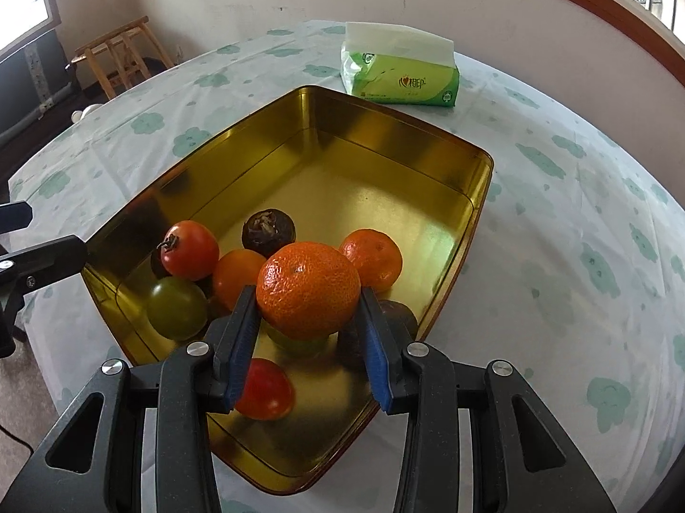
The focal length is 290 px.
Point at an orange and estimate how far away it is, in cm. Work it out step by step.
Position in the image: (309, 286)
Edges: (266, 262), (350, 319)
Apparent size = √((350 − 266)² + (319 − 262)²) = 102 px
True size ≈ 3.8 cm
Distance from the camera = focal length × true size ÷ apparent size = 290 × 3.8 ÷ 102 = 10.8 cm
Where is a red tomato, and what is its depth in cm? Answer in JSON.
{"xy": [190, 252], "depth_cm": 14.1}
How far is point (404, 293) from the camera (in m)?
0.169
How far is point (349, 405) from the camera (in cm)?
12.9
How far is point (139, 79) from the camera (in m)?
1.153
